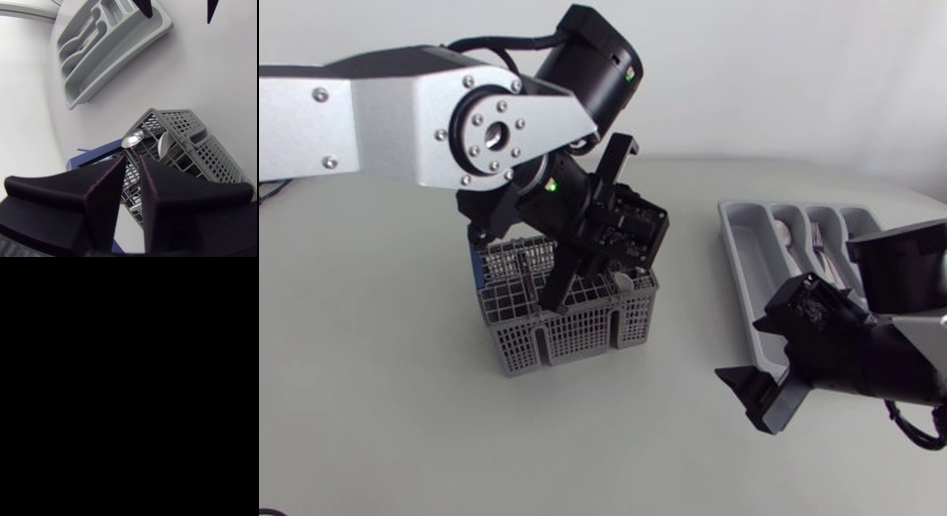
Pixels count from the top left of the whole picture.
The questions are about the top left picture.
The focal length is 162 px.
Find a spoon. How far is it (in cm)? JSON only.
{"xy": [132, 139], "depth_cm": 18.2}
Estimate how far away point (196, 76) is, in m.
0.266
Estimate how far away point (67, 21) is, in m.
0.563
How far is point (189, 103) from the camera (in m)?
0.278
